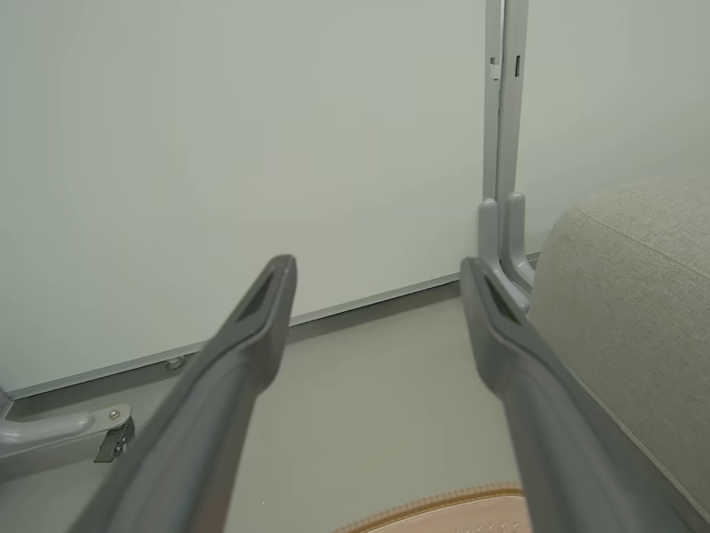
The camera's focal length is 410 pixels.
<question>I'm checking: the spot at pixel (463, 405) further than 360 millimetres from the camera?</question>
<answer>Yes.</answer>
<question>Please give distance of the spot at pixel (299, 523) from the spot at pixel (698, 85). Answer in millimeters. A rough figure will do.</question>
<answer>1118 millimetres.</answer>
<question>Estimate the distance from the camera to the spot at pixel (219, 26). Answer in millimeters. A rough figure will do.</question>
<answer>556 millimetres.</answer>
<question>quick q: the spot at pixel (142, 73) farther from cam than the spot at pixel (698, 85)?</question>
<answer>No.</answer>
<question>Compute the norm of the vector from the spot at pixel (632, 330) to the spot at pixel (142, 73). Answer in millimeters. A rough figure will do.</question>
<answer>701 millimetres.</answer>
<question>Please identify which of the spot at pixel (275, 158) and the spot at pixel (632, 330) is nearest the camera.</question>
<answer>The spot at pixel (632, 330).</answer>
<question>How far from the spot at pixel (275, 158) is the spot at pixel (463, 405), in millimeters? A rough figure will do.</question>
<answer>513 millimetres.</answer>
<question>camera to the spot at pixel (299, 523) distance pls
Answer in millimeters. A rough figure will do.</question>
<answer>562 millimetres.</answer>
